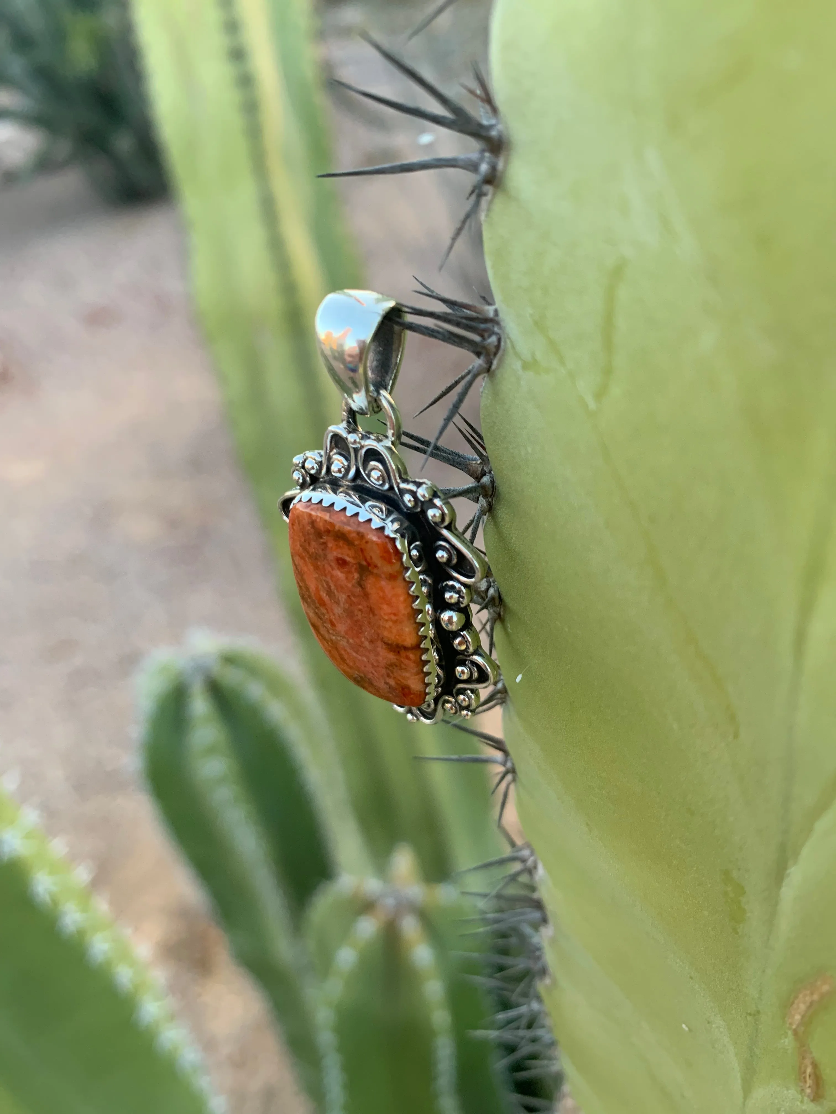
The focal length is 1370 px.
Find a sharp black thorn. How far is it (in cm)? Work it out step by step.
Pixel: (411, 166)
Edges: (317, 175), (480, 159)
Size in pixels = sqrt((480 - 317)**2 + (175 - 159)**2) = 164 px
Real size ~ 1.6 cm
Distance = focal length * real size / size in pixels = 1370 * 1.6 / 164 = 13.4 cm
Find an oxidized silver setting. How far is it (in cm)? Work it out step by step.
Pixel: (399, 500)
Edges: (329, 296), (469, 714)
Size in pixels = sqrt((469 - 329)**2 + (714 - 296)**2) = 441 px
Real size ~ 4.3 cm
Distance = focal length * real size / size in pixels = 1370 * 4.3 / 441 = 13.4 cm
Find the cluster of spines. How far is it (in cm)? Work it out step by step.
Pixel: (448, 121)
Edges: (366, 37), (491, 188)
Size in pixels = sqrt((491 - 366)**2 + (188 - 37)**2) = 196 px
Real size ~ 1.8 cm
Distance = focal length * real size / size in pixels = 1370 * 1.8 / 196 = 12.6 cm
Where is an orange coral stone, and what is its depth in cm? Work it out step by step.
Pixel: (358, 601)
Edges: (309, 502), (409, 705)
Size in pixels = sqrt((409 - 309)**2 + (705 - 502)**2) = 226 px
Real size ~ 2.3 cm
Distance = focal length * real size / size in pixels = 1370 * 2.3 / 226 = 13.9 cm
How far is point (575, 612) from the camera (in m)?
0.13
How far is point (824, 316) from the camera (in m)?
0.10
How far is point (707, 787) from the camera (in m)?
0.12
